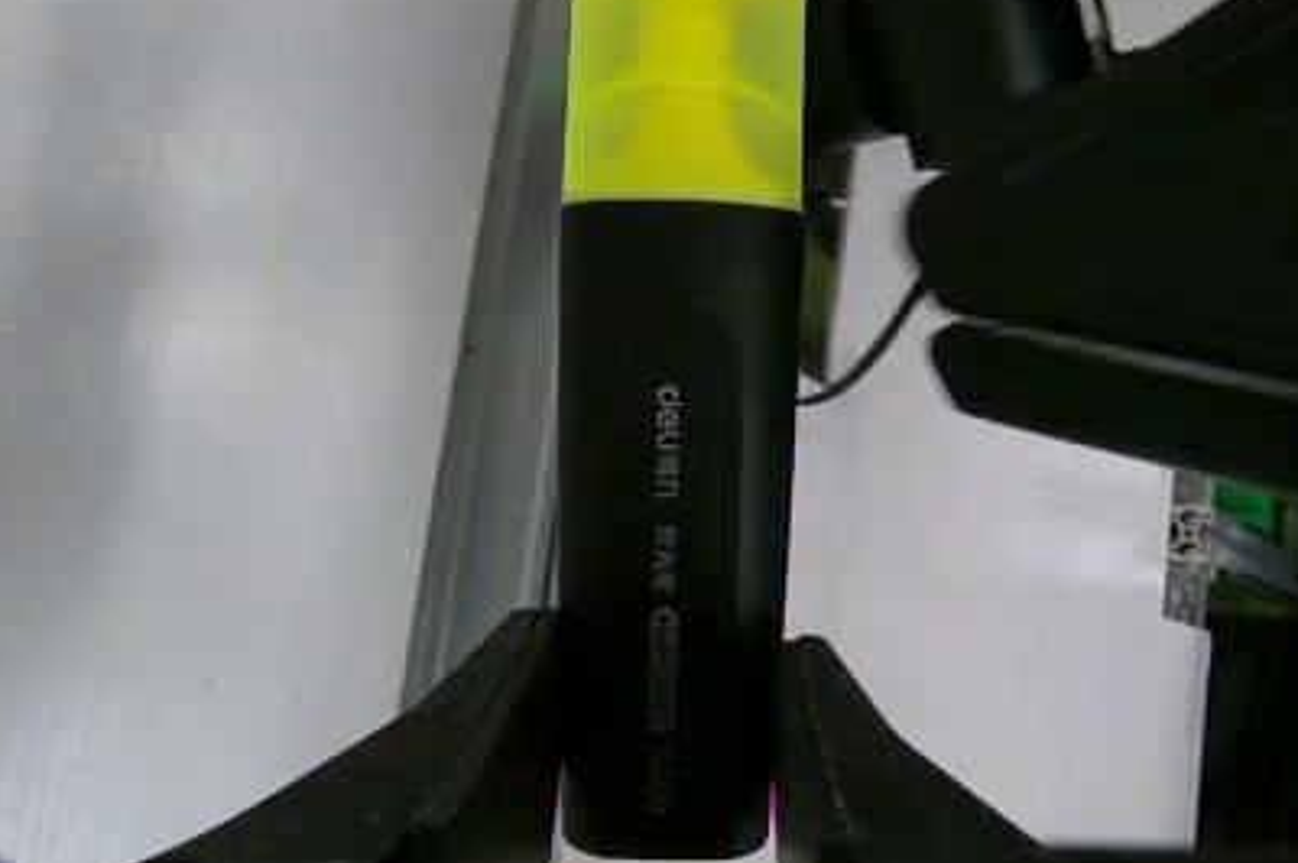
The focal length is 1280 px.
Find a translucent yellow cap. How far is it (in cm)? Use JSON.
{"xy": [686, 76], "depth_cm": 13.7}
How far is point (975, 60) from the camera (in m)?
0.389
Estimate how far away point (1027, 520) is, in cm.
68.0
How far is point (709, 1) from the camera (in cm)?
13.6
